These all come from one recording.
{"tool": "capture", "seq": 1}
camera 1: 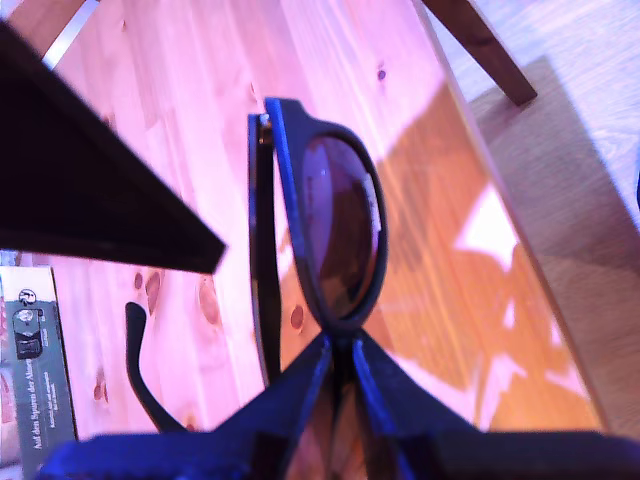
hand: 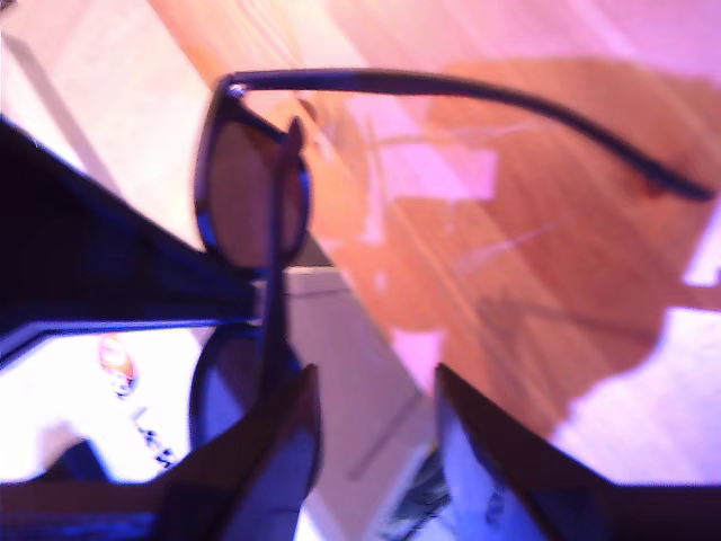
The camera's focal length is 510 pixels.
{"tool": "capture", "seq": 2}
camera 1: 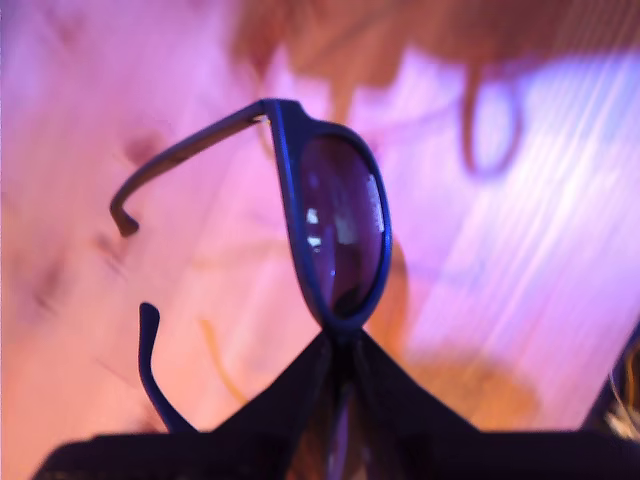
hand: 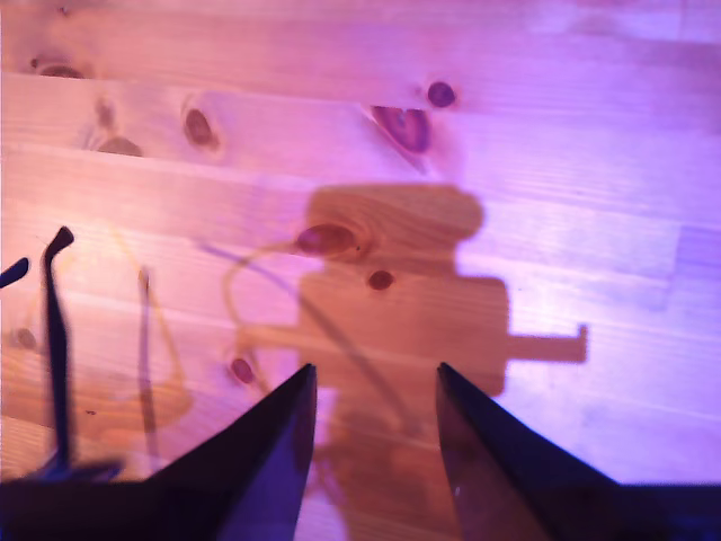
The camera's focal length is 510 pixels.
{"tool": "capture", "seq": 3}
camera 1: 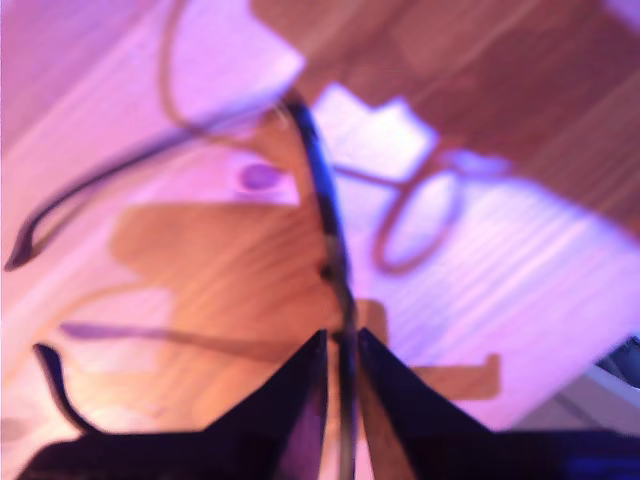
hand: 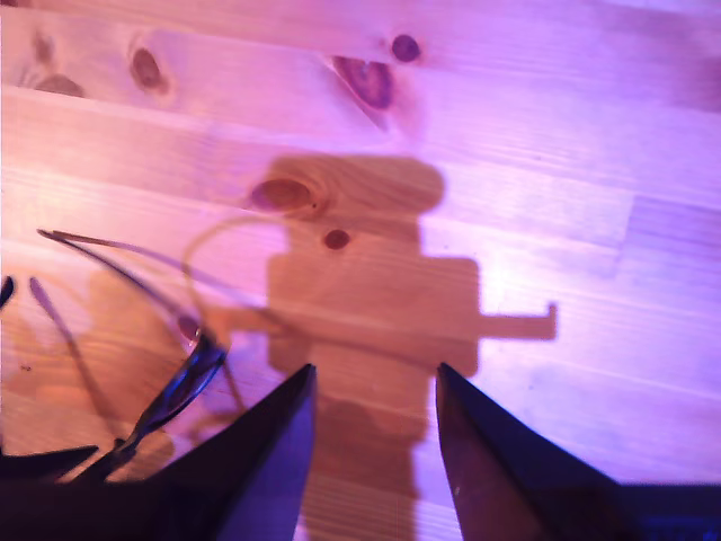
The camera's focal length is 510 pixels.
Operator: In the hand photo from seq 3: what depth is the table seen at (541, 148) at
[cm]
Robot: About 27.1 cm
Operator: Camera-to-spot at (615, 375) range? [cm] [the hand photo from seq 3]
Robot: About 27.0 cm
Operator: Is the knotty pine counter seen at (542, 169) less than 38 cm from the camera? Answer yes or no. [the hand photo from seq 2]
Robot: Yes
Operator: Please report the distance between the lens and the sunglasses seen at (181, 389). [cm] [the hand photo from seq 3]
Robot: About 30.4 cm
